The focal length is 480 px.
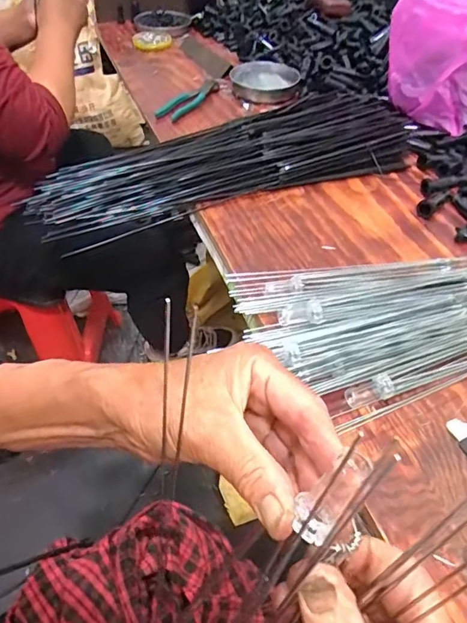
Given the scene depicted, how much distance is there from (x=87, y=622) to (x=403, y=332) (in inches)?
15.05

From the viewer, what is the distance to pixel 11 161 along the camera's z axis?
0.741 metres

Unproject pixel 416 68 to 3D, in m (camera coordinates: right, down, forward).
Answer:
(0.293, -0.389, 0.766)

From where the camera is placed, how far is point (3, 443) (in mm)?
301

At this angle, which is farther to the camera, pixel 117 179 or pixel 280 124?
pixel 280 124

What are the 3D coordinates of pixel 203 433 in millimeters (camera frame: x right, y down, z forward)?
(-14, 57, 225)

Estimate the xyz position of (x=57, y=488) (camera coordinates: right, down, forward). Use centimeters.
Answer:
(-40.8, 40.9, 110.7)

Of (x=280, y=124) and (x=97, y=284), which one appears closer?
(x=280, y=124)

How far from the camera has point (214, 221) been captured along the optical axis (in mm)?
619

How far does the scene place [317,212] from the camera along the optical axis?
0.644 m

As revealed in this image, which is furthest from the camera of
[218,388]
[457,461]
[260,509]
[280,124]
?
[280,124]

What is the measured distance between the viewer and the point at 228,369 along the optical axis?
25.1 centimetres

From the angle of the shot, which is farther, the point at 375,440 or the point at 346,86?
the point at 346,86

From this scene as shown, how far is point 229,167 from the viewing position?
0.669m

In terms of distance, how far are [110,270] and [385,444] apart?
2.099ft

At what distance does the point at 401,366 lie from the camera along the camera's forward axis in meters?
0.452

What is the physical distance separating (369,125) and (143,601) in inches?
26.77

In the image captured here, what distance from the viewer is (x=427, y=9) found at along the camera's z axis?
69.4 centimetres

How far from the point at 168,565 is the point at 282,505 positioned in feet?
0.876

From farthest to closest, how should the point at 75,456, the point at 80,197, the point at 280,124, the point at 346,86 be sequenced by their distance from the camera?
the point at 75,456, the point at 346,86, the point at 280,124, the point at 80,197

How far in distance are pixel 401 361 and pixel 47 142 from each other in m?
0.606

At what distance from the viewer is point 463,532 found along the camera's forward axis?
364mm

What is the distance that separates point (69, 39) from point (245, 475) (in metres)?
0.831
